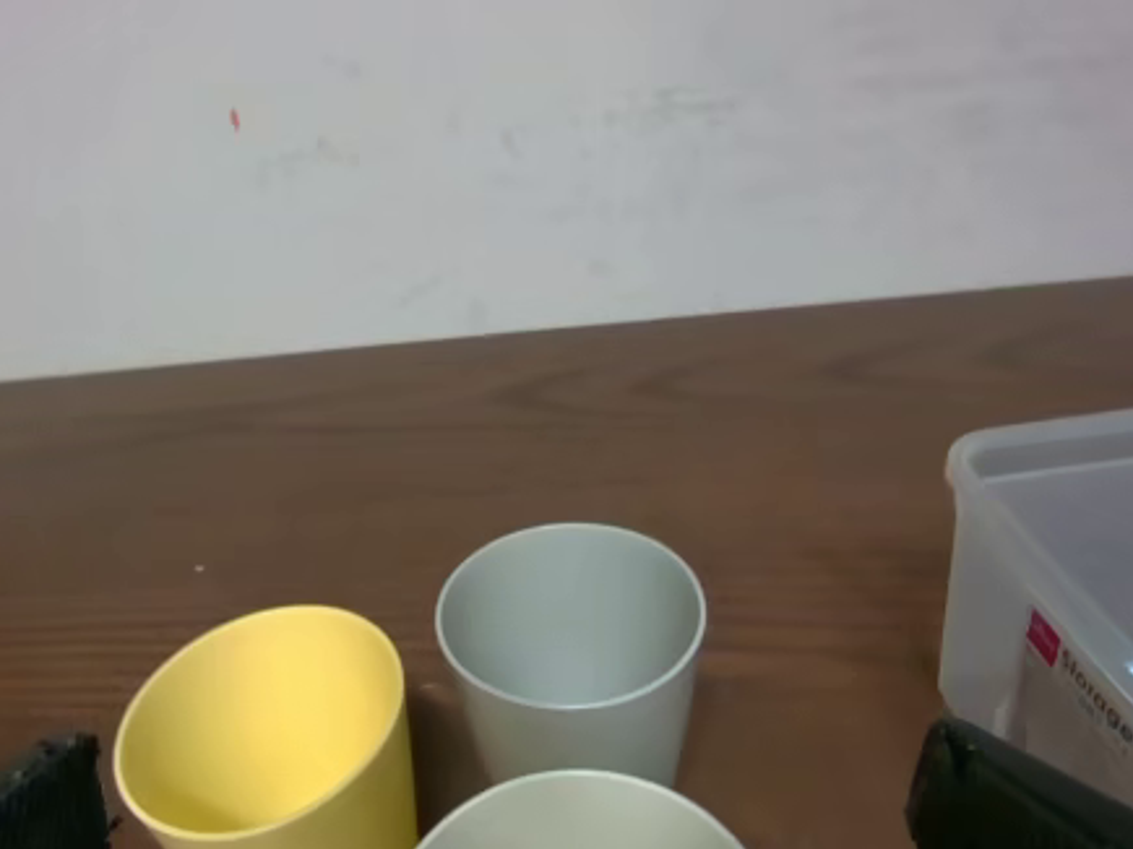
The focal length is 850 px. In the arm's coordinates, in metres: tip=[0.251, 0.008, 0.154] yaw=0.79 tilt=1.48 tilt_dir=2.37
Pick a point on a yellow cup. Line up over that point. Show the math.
Yellow cup: at (272, 766)
Spot straight below the gripper: below the picture
Error right in the picture ≈ -0.086 m
Error up in the picture ≈ 0.119 m
Picture right, in the arm's axes = (cos(yaw), sin(yaw)) = (cos(0.79), sin(0.79)) = (0.704, 0.710)
Picture up, in the arm's axes = (-sin(yaw), cos(yaw)) = (-0.710, 0.704)
Move = error right × picture right + error up × picture up = -0.086 × (0.704, 0.710) + 0.119 × (-0.710, 0.704) = (-0.145, 0.023) m
Goal = tip + move = (0.251, 0.008) + (-0.145, 0.023) = (0.106, 0.031) m
Length of the move = √((-0.145)² + 0.023²) = 0.147 m
Lined up to begin with (within 0.02 m)? 0.147 ≥ 0.02, so no
